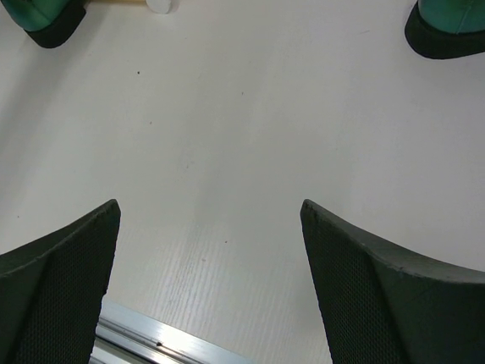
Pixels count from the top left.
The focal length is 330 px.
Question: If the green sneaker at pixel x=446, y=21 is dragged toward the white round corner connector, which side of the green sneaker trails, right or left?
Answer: right

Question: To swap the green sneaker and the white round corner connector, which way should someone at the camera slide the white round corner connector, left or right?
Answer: right

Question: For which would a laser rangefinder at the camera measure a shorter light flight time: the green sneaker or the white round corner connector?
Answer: the green sneaker

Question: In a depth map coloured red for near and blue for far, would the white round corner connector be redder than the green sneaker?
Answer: no

